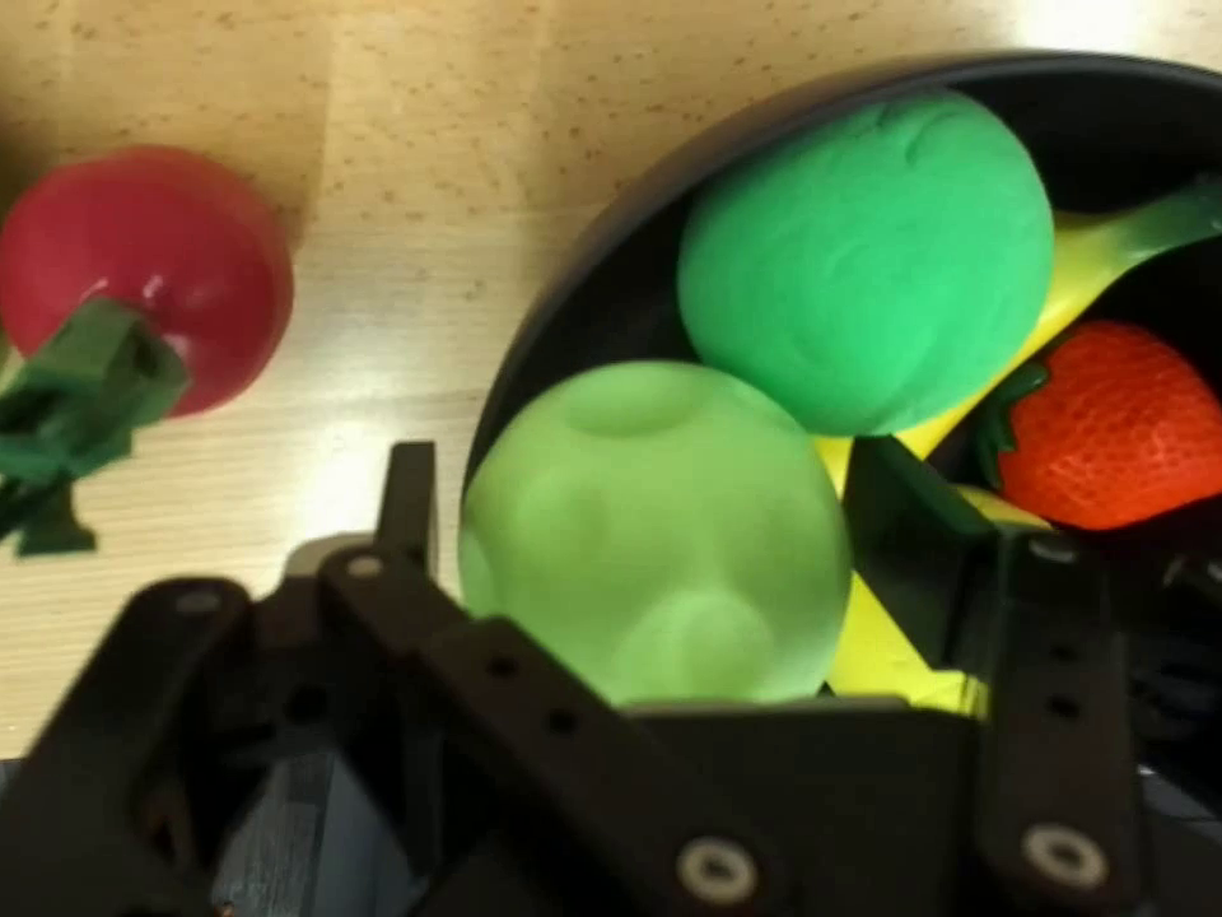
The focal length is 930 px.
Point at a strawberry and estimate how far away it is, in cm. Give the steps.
Position in the image: (1125, 428)
Opposite edges: (1036, 357), (1165, 514)
Apparent size = √((1165 − 1036)² + (514 − 357)²) = 203 px
Physical size ≈ 4.2 cm
Depth = focal length × physical size ÷ apparent size = 930 × 4.2 ÷ 203 = 19.2 cm
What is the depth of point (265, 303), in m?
0.170
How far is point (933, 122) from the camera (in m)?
0.142
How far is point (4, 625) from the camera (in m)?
0.272
